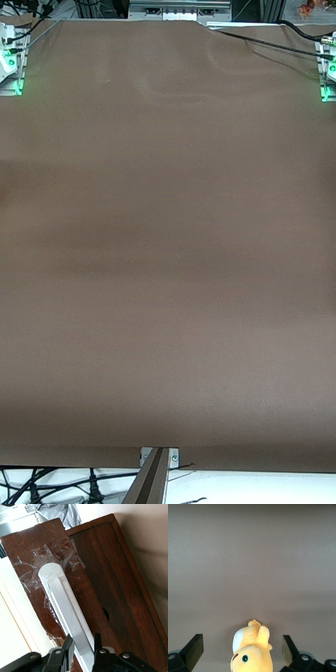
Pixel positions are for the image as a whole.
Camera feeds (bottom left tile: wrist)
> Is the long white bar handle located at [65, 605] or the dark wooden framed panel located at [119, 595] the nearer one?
the long white bar handle
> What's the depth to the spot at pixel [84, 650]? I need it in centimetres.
14.5cm
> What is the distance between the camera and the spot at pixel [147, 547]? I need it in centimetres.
22.9cm
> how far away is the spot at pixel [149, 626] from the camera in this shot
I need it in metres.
0.289m
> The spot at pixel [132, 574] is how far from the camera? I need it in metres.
0.277m
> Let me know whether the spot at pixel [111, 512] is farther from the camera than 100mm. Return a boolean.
true
